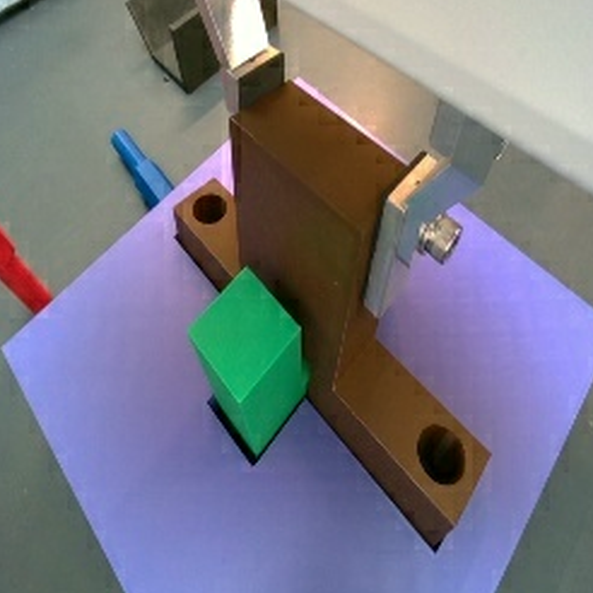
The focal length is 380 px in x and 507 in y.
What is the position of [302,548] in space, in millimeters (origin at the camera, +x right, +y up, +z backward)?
(3, -80, -159)

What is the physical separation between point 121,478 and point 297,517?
82 millimetres

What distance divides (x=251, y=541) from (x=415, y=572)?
6.9 centimetres

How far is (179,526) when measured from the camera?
0.162 meters

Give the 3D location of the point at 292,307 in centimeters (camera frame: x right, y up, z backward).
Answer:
(-0.2, -0.4, -16.7)

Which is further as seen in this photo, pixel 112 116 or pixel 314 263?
pixel 112 116

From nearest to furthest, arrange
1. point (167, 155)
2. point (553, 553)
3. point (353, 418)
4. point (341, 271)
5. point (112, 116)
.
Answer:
point (341, 271) < point (353, 418) < point (553, 553) < point (167, 155) < point (112, 116)

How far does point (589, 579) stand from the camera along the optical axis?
0.198 meters

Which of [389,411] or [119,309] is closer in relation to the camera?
[389,411]

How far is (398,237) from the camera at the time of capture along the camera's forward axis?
0.378ft

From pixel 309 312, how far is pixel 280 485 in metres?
0.061

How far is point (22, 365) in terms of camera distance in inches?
7.60

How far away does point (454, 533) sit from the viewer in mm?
160

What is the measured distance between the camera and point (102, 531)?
6.37 inches

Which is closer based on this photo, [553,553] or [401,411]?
[401,411]

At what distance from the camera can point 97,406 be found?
0.604ft

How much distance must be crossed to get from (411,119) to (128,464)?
0.992 ft

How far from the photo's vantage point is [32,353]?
0.196 meters

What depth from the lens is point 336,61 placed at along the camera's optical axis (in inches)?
14.69

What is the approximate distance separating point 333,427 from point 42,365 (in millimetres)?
152

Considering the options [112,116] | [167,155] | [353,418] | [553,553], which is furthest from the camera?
[112,116]

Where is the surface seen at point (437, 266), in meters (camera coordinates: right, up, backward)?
(0.079, 0.013, -0.213)

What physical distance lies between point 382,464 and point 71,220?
278 mm
